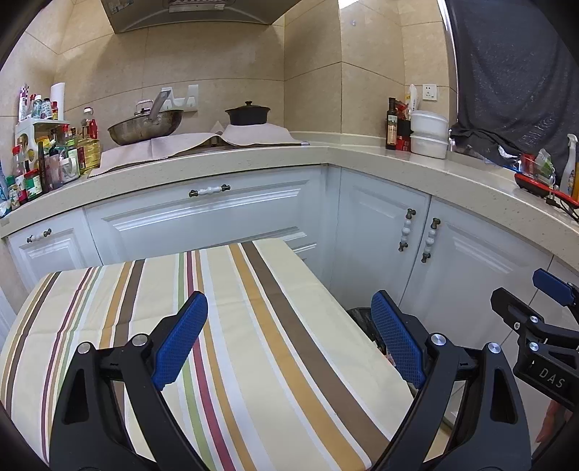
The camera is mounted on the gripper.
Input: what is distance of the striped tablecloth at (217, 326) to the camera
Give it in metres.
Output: 0.314m
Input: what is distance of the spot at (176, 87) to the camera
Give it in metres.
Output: 0.818m
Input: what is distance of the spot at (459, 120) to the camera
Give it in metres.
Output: 0.750m
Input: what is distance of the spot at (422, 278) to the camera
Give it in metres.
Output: 0.518m
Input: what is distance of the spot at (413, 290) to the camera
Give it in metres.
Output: 0.552m
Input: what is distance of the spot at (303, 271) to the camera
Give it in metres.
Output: 0.454m
